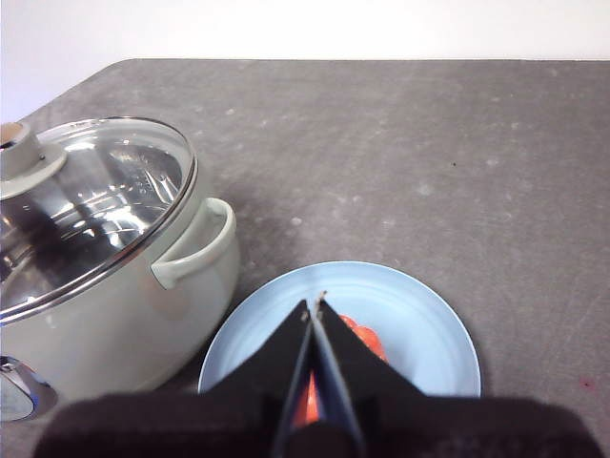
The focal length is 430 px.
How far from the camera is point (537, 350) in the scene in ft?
1.047

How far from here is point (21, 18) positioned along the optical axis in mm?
1024

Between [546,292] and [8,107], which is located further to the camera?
[8,107]

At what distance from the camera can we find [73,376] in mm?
280

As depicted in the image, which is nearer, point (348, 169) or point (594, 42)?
point (348, 169)

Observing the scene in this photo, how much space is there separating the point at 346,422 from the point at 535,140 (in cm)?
51.3

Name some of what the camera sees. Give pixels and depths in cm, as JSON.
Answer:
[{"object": "blue plate", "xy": [420, 324], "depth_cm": 34.4}]

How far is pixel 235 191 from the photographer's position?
0.532 meters

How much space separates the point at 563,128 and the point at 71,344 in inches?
21.38

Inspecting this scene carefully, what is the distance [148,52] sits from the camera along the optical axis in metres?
0.955

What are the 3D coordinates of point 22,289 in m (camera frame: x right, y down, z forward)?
(-0.263, 0.056, 0.391)

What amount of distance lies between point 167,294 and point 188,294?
0.016 m

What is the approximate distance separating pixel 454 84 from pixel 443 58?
9.9cm

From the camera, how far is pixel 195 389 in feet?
1.126

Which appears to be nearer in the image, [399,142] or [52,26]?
[399,142]

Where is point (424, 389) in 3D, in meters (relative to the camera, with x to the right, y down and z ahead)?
(0.080, 0.117, 0.310)

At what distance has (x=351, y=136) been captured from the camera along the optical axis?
0.579 m

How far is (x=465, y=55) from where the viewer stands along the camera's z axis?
697mm
